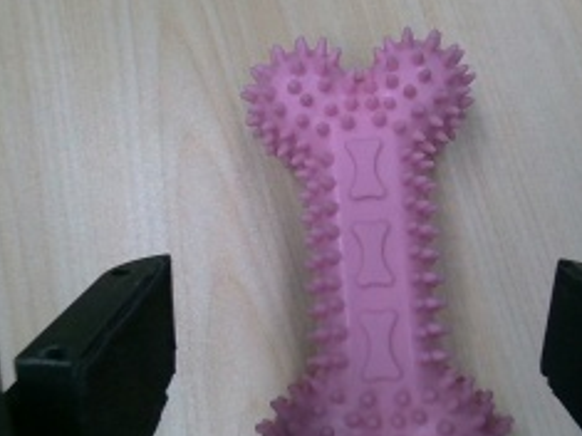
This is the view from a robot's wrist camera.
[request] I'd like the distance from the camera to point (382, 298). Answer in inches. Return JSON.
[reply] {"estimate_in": 4.8}
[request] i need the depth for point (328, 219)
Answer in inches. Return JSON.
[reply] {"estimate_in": 5.1}
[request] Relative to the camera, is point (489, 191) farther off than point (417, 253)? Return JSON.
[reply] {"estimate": true}
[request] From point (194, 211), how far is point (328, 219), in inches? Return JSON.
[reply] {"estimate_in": 1.9}
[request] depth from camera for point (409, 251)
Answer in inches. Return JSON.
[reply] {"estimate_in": 4.9}
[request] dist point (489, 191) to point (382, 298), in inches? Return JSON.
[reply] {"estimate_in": 2.1}
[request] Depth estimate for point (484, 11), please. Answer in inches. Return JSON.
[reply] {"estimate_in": 6.5}
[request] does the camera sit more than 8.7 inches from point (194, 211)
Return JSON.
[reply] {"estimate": false}
